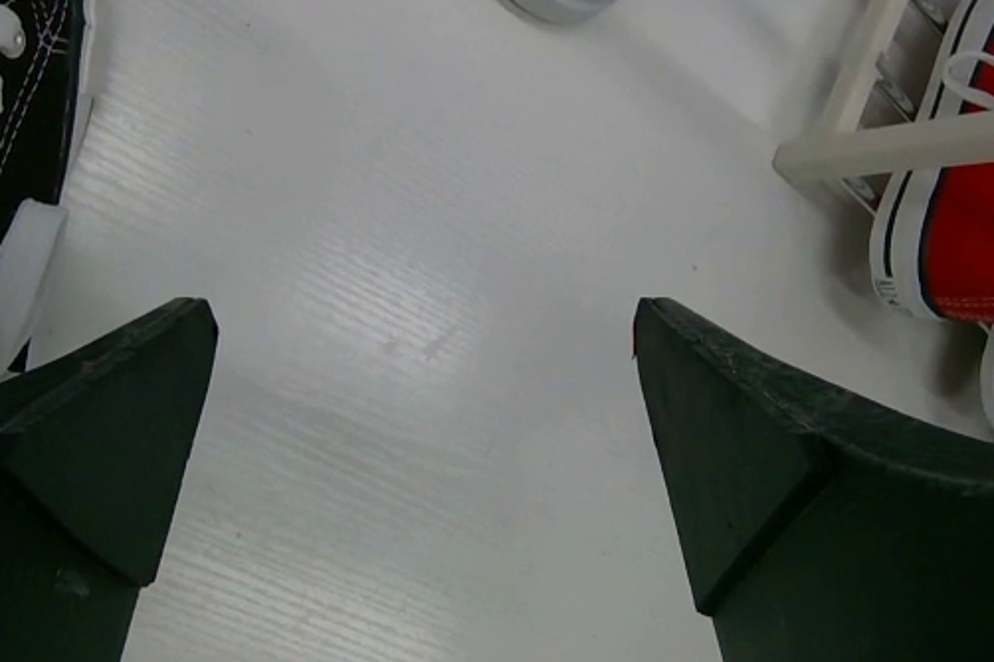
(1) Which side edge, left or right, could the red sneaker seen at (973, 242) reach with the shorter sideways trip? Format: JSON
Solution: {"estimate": "right"}
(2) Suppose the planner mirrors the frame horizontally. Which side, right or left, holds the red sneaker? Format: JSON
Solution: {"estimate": "left"}
